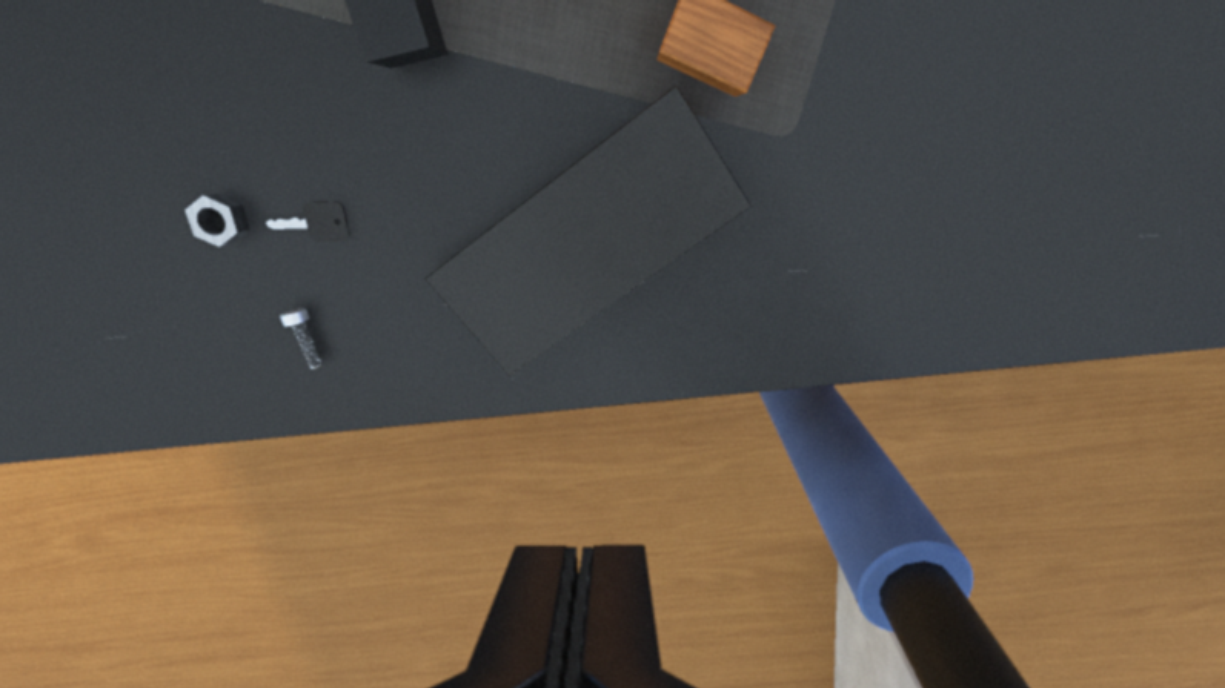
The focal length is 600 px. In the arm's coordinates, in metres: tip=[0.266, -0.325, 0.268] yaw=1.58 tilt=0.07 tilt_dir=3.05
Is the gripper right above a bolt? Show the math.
Bolt: pixel (302, 334)
Spot straight below the gripper: (621, 257)
Error right in the picture ≈ -0.205 m
Error up in the picture ≈ -0.051 m
Picture right, in the arm's axes = (cos(yaw), sin(yaw)) = (cos(1.58), sin(1.58)) = (-0.009, 1.000)
Picture up, in the arm's axes = (-sin(yaw), cos(yaw)) = (-1.000, -0.009)
Move = error right × picture right + error up × picture up = -0.205 × (-0.009, 1.000) + (-0.051) × (-1.000, -0.009) = (0.053, -0.205) m
Target = tip + move = (0.266, -0.325) + (0.053, -0.205) = (0.319, -0.530) m
Length of the move = √(0.053² + (-0.205)²) = 0.212 m
Lined up (within 0.02 m)? 0.212 ≥ 0.02, so no
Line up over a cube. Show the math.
Cube: pixel (397, 31)
Spot straight below the gripper: (621, 257)
Error right in the picture ≈ -0.111 m
Error up in the picture ≈ 0.117 m
Picture right, in the arm's axes = (cos(yaw), sin(yaw)) = (cos(1.58), sin(1.58)) = (-0.009, 1.000)
Picture up, in the arm's axes = (-sin(yaw), cos(yaw)) = (-1.000, -0.009)
Move = error right × picture right + error up × picture up = -0.111 × (-0.009, 1.000) + 0.117 × (-1.000, -0.009) = (-0.116, -0.112) m
Target = tip + move = (0.266, -0.325) + (-0.116, -0.112) = (0.150, -0.437) m
Length of the move = √((-0.116)² + (-0.112)²) = 0.161 m
Lined up before moving (within 0.02 m)? 0.161 ≥ 0.02, so no
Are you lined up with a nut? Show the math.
Nut: pixel (206, 224)
Spot straight below the gripper: (621, 257)
Error right in the picture ≈ -0.251 m
Error up in the picture ≈ 0.016 m
Picture right, in the arm's axes = (cos(yaw), sin(yaw)) = (cos(1.58), sin(1.58)) = (-0.009, 1.000)
Picture up, in the arm's axes = (-sin(yaw), cos(yaw)) = (-1.000, -0.009)
Move = error right × picture right + error up × picture up = -0.251 × (-0.009, 1.000) + 0.016 × (-1.000, -0.009) = (-0.014, -0.251) m
Target = tip + move = (0.266, -0.325) + (-0.014, -0.251) = (0.252, -0.576) m
Length of the move = √((-0.014)² + (-0.251)²) = 0.251 m
Lined up (within 0.02 m)? 0.251 ≥ 0.02, so no
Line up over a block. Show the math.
Block: pixel (715, 43)
Spot straight below the gripper: (621, 257)
Error right in the picture ≈ 0.049 m
Error up in the picture ≈ 0.112 m
Picture right, in the arm's axes = (cos(yaw), sin(yaw)) = (cos(1.58), sin(1.58)) = (-0.009, 1.000)
Picture up, in the arm's axes = (-sin(yaw), cos(yaw)) = (-1.000, -0.009)
Move = error right × picture right + error up × picture up = 0.049 × (-0.009, 1.000) + 0.112 × (-1.000, -0.009) = (-0.112, 0.048) m
Target = tip + move = (0.266, -0.325) + (-0.112, 0.048) = (0.154, -0.277) m
Length of the move = √((-0.112)² + 0.048²) = 0.122 m
Lined up before moving (within 0.02 m)? 0.122 ≥ 0.02, so no
